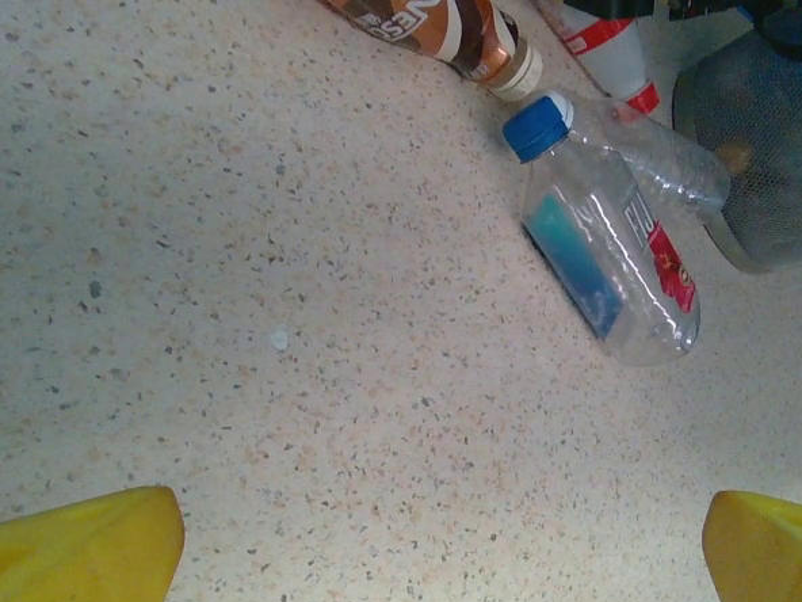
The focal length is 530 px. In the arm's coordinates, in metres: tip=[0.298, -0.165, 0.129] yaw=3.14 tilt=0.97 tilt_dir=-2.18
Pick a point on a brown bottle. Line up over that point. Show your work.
Brown bottle: pixel (446, 25)
Spot straight below the gripper: (227, 493)
Error right in the image: about 0.064 m
Error up in the image: about 0.206 m
Image right, in the arm's axes = (cos(yaw), sin(yaw)) = (cos(3.14), sin(3.14)) = (-1.000, 0.002)
Image up, in the arm's axes = (-sin(yaw), cos(yaw)) = (-0.002, -1.000)
Move = error right * image right + error up * image up = 0.064 * (-1.000, 0.002) + 0.206 * (-0.002, -1.000) = (-0.064, -0.206) m
Goal = tip + move = (0.298, -0.165) + (-0.064, -0.206) = (0.234, -0.371) m
Length of the move = sqrt((-0.064)^2 + (-0.206)^2) = 0.216 m
Already lined up (within 0.02 m)? 0.216 >= 0.02, so no
